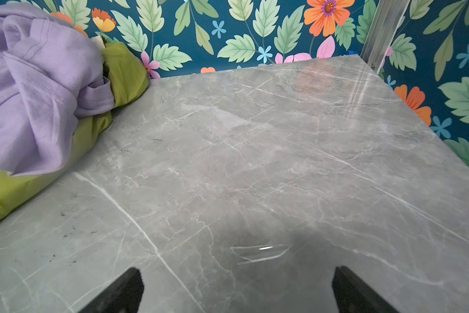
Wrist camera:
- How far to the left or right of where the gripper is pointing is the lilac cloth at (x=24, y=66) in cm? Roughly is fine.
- Left by 23 centimetres.
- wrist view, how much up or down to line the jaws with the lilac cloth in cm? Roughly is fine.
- Up by 8 centimetres.
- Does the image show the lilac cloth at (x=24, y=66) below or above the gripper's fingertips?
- Above.
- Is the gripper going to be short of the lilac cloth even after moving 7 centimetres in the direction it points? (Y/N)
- Y.
